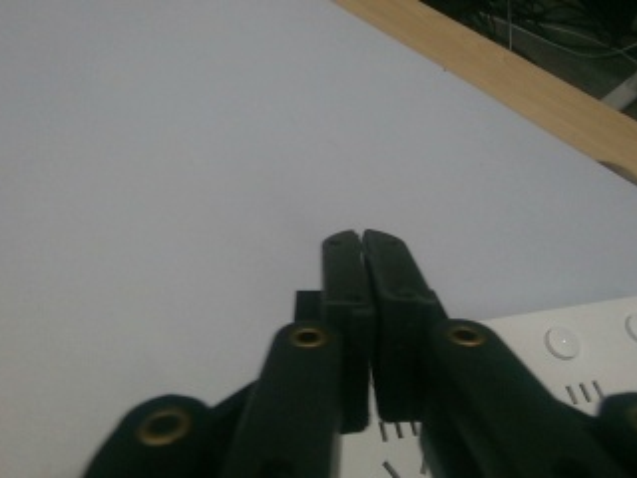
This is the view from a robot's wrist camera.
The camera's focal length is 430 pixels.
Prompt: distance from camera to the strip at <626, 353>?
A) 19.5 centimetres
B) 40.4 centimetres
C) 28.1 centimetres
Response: A

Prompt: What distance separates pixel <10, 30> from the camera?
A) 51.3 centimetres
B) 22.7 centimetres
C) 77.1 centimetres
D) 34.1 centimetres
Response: D

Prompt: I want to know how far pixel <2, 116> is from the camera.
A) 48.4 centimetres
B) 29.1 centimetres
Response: B

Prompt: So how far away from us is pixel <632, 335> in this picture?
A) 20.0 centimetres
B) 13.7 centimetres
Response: A

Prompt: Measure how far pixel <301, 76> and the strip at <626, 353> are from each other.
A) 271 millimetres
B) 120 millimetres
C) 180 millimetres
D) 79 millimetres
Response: A

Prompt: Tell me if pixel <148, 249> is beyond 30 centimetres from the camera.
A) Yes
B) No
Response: B

